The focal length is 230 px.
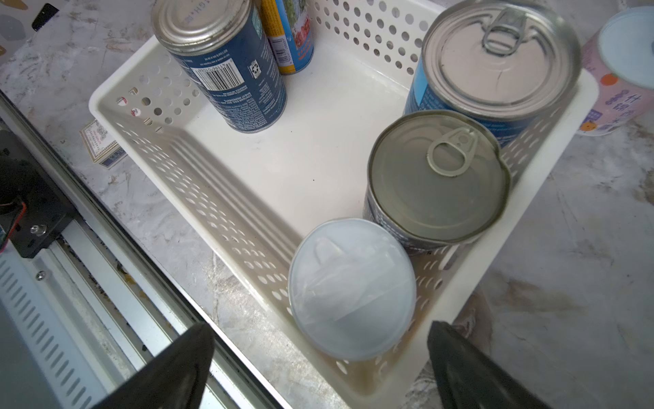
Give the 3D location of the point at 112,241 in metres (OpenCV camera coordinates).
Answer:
(-0.243, 0.042, 0.267)

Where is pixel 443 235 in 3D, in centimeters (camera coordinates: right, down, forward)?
(6.3, 1.5, 12.0)

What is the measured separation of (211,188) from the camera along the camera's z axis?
26.4 cm

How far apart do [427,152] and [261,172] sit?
7.25 inches

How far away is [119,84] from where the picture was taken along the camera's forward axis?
21.9 cm

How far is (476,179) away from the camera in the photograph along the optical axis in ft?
0.405

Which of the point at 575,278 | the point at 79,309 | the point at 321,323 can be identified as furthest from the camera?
the point at 79,309

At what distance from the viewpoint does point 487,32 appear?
0.145 meters

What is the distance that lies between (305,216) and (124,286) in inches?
8.32

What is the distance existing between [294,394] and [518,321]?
0.201 metres

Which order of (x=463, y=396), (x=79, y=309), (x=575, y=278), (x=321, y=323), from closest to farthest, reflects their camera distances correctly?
(x=463, y=396)
(x=321, y=323)
(x=575, y=278)
(x=79, y=309)

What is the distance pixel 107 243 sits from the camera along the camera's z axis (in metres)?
0.267

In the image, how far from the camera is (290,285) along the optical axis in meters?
0.141

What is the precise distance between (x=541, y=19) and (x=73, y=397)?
47.6 cm

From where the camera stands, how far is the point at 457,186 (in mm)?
124

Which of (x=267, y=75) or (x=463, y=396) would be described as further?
(x=267, y=75)

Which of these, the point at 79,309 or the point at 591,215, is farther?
the point at 79,309

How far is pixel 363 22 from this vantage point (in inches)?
9.52

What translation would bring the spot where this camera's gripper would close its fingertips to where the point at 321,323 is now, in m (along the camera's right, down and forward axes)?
(-0.001, 0.013, 0.035)

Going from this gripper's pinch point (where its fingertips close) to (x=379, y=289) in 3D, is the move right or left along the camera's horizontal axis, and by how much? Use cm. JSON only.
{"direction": "right", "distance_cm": 3.2}

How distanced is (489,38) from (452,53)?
2.5 cm

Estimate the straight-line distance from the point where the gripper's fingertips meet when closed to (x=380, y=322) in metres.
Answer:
0.045

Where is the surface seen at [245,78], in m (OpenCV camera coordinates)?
(-0.071, -0.107, 0.212)

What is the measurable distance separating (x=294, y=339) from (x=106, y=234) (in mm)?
275

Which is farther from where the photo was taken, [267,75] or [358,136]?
[358,136]

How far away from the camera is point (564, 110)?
15.3 centimetres

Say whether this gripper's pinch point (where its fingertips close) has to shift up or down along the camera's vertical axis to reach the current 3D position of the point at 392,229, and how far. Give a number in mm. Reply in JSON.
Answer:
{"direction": "up", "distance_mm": 37}
